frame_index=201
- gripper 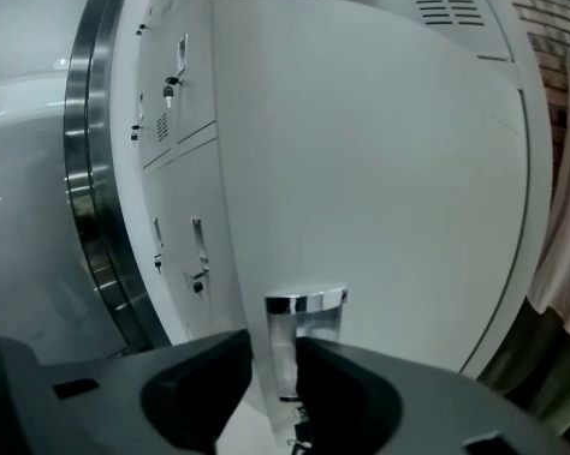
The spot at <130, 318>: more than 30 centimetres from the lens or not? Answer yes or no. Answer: yes
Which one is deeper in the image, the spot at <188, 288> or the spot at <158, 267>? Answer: I'd go with the spot at <158, 267>.
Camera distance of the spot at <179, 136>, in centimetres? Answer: Around 34.5 centimetres.
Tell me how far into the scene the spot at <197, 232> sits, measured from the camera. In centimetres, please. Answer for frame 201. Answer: 38.4 centimetres or so.
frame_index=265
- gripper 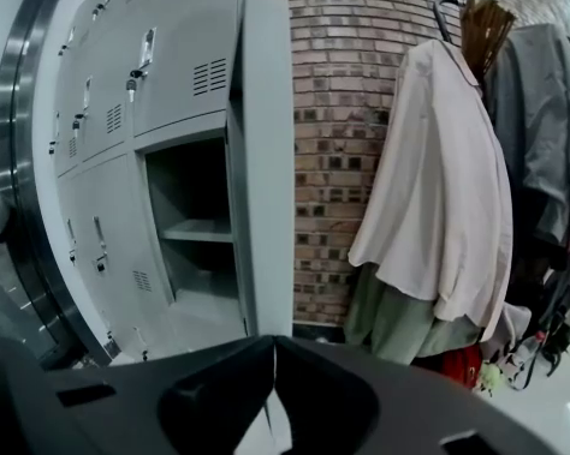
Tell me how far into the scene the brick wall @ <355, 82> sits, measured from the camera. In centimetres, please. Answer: Close to 55.9 centimetres.
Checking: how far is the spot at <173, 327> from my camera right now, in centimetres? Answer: 45.1 centimetres, roughly.
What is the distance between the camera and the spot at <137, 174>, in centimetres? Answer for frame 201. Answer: That's 53.4 centimetres.
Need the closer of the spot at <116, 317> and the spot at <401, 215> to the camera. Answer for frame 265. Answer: The spot at <401, 215> is closer to the camera.
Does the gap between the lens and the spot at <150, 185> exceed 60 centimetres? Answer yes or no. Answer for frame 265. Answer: no
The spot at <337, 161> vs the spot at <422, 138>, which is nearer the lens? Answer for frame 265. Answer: It's the spot at <422, 138>.
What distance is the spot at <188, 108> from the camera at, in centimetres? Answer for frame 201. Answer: Estimated at 31.1 centimetres.
